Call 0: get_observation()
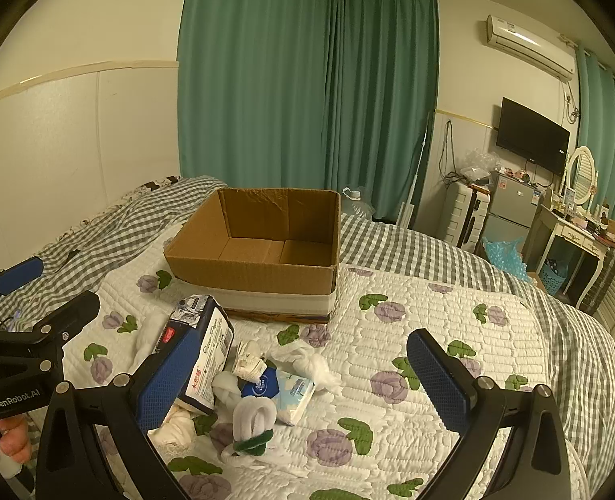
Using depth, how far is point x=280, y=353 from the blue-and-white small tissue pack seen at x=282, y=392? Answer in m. 0.05 metres
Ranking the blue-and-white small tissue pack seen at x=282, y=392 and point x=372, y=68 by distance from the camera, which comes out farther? Point x=372, y=68
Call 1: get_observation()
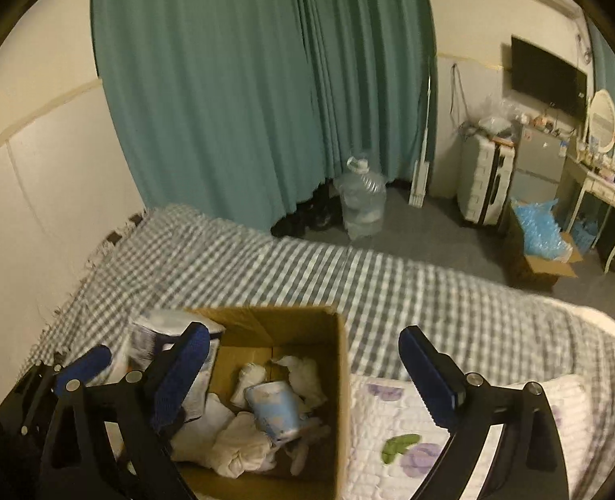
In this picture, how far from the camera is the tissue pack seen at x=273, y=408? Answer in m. 0.21 metres
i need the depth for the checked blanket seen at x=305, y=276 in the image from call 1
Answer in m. 0.39 metres
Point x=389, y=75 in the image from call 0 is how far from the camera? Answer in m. 1.67 metres
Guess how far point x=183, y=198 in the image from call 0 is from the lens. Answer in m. 0.65 metres
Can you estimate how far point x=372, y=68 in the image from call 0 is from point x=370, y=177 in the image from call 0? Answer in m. 1.04 metres
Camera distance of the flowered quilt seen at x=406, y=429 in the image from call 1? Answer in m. 0.21 metres
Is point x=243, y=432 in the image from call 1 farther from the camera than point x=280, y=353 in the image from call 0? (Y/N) N
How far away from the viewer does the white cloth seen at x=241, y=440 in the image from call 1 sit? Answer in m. 0.18 metres
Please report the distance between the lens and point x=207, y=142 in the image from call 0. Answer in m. 1.00 metres
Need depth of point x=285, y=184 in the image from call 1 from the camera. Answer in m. 1.57 metres
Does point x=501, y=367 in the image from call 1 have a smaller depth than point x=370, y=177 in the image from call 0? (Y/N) Y
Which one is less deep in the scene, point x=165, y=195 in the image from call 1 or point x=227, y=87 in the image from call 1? Point x=165, y=195 in the image from call 1
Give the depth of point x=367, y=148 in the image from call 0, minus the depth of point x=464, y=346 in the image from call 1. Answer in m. 1.80 metres
